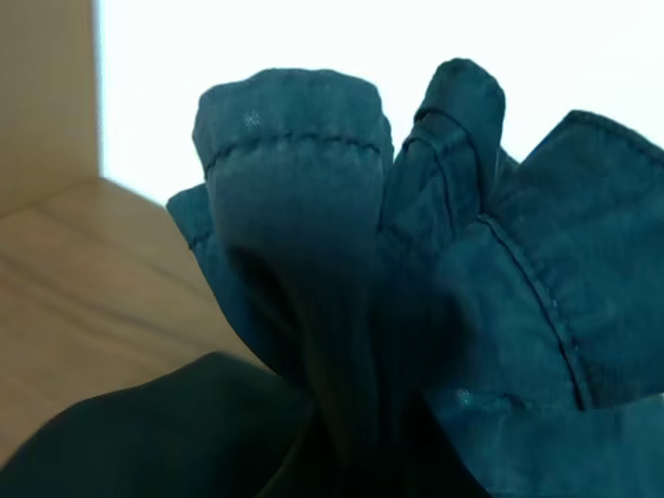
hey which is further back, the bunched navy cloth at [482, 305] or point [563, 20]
point [563, 20]
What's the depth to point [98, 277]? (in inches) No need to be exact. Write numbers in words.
fifteen inches
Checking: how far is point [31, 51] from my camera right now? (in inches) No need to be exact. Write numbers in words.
fifteen inches
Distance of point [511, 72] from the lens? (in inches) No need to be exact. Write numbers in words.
twelve inches
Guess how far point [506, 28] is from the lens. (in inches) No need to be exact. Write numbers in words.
eleven inches
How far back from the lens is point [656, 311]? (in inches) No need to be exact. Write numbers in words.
four inches
